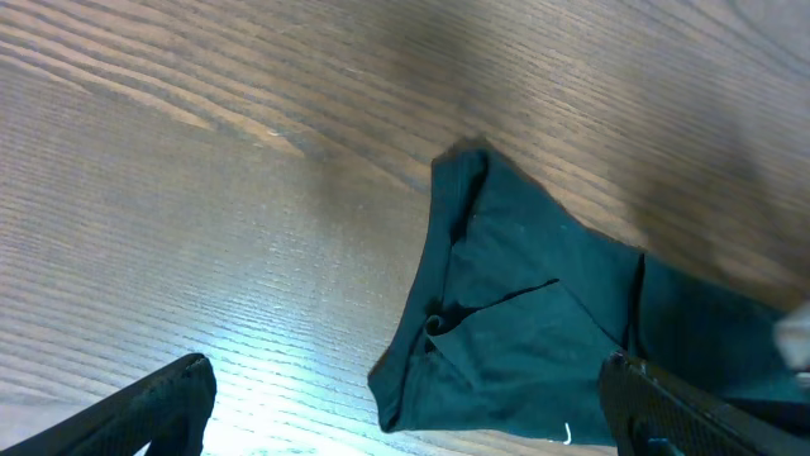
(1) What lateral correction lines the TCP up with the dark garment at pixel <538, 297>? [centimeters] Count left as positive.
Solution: -9.5
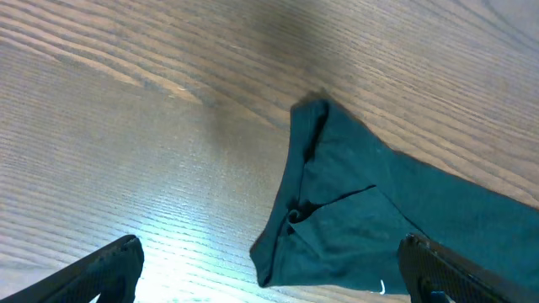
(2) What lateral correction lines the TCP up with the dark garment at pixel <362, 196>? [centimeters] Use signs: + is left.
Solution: -10.0
